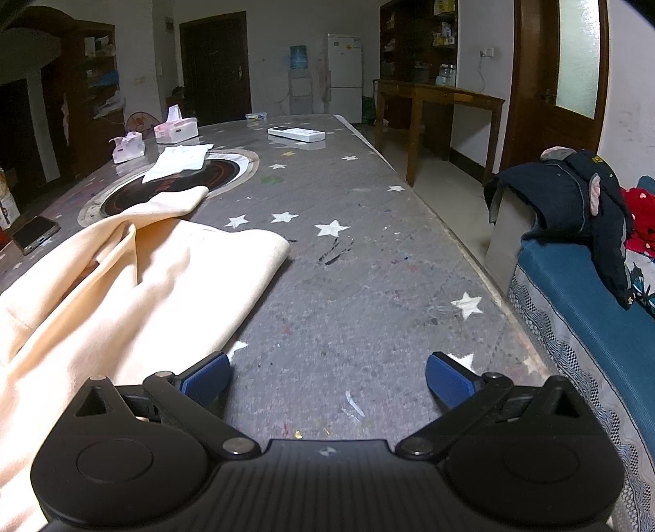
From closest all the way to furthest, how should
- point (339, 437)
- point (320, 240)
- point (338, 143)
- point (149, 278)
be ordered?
point (339, 437) → point (149, 278) → point (320, 240) → point (338, 143)

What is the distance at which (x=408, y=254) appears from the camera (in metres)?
0.236

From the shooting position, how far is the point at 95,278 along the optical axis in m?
0.163

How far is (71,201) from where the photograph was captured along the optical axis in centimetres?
41.8

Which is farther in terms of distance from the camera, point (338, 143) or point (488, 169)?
point (488, 169)

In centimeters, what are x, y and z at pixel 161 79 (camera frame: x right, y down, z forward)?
(-220.0, -272.5, 292.7)

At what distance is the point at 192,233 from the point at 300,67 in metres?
4.668

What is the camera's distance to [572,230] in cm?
74.3

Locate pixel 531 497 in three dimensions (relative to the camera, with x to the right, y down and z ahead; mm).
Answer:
(35, 37, 34)

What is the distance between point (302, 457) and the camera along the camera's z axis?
0.173 feet

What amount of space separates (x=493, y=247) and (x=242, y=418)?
46.33 inches

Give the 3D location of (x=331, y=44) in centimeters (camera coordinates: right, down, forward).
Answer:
(6.6, -328.6, 323.2)

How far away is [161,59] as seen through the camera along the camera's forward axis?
9.169ft

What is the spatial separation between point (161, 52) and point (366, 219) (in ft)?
14.826

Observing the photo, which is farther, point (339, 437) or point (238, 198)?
point (238, 198)

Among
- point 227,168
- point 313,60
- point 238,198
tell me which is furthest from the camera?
point 313,60

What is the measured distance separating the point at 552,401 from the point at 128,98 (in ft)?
14.887

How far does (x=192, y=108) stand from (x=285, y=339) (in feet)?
16.012

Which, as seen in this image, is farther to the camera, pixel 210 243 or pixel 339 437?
pixel 210 243

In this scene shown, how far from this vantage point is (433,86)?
1.621 metres

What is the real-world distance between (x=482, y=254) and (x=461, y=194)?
836mm

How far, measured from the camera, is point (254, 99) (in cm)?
390.2

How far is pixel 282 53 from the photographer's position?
3526 millimetres
